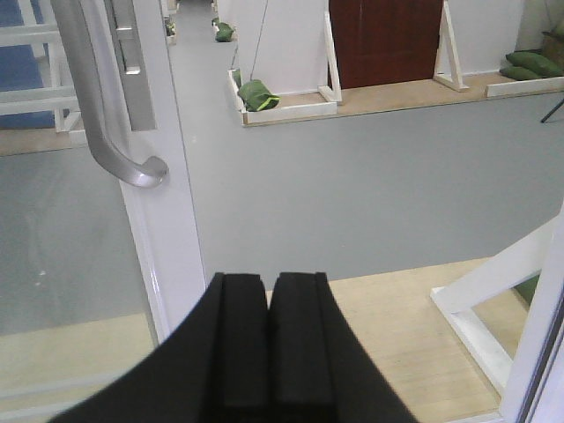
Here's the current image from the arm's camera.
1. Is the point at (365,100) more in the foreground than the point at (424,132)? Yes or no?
No.
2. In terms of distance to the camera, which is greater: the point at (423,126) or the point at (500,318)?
The point at (423,126).
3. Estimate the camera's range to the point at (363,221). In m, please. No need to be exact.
About 1.7 meters.
